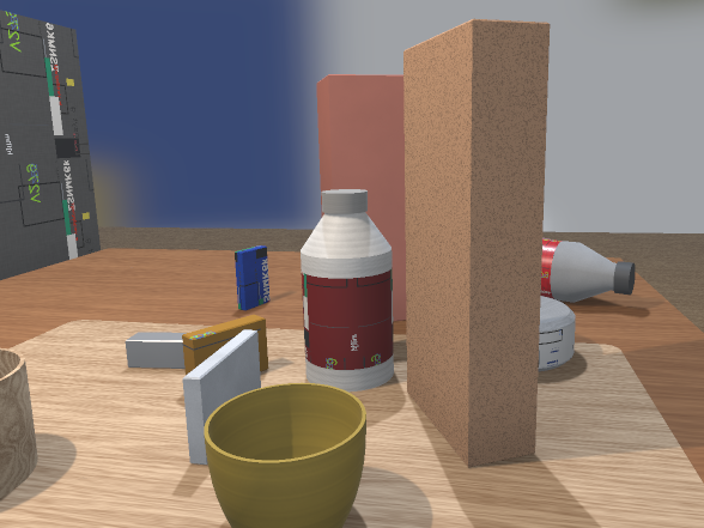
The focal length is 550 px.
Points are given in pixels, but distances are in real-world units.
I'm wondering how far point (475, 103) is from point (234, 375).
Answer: Around 0.19 m
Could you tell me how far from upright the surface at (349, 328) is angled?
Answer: Around 0°
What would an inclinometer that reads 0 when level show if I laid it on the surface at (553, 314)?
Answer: Around 1°
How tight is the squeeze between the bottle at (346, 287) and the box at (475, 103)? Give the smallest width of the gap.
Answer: Around 0.02 m
